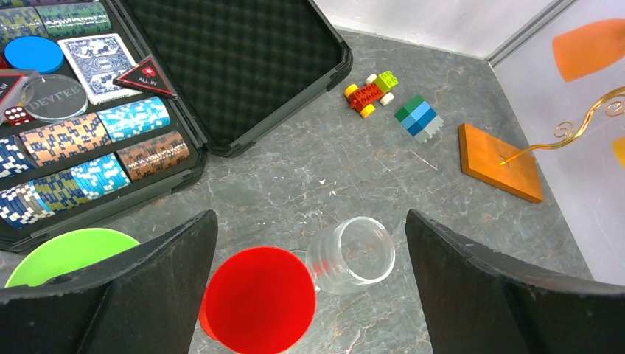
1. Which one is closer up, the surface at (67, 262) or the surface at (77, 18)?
the surface at (67, 262)
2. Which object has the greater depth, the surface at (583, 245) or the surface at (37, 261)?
the surface at (583, 245)
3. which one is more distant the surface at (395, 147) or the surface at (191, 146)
the surface at (395, 147)
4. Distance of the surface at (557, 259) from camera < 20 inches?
nope
